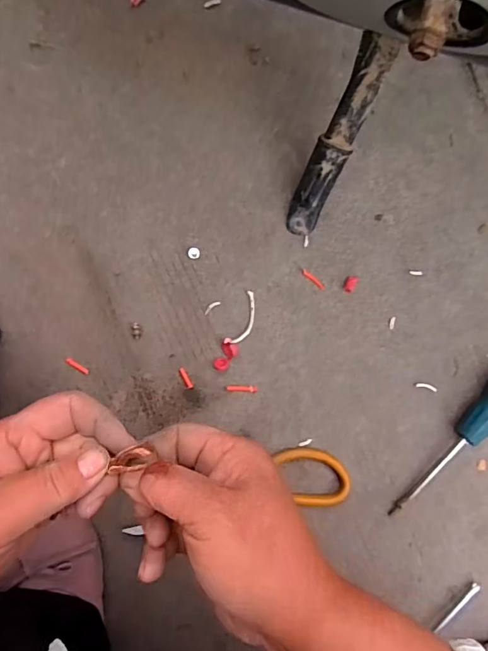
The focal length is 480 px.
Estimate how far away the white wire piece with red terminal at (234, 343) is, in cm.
43.7
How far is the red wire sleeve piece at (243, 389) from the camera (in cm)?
44.5
